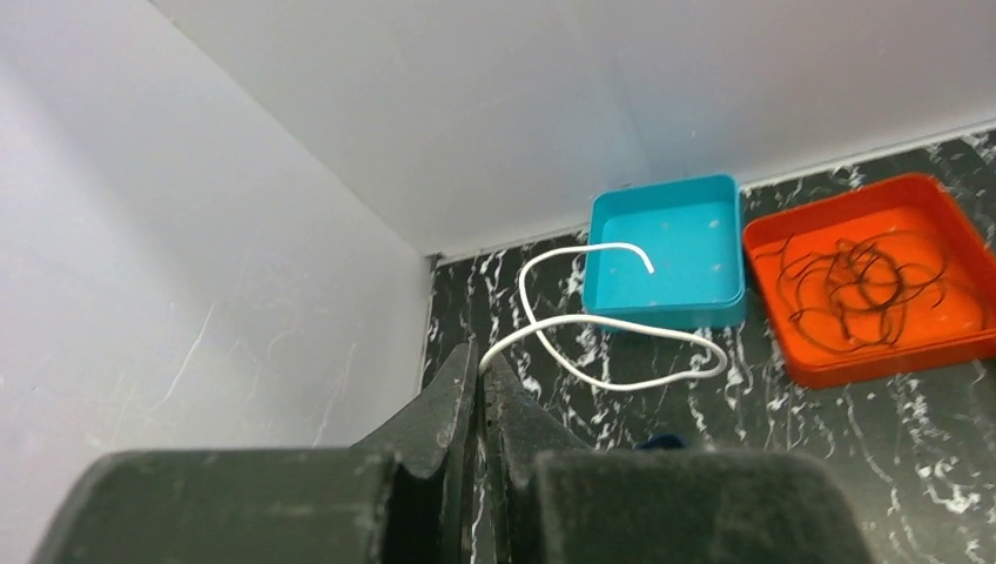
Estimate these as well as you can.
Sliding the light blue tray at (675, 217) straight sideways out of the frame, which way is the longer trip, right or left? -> left
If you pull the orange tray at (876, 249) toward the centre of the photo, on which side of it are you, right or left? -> left
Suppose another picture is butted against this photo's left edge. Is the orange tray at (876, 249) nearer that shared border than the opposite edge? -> no
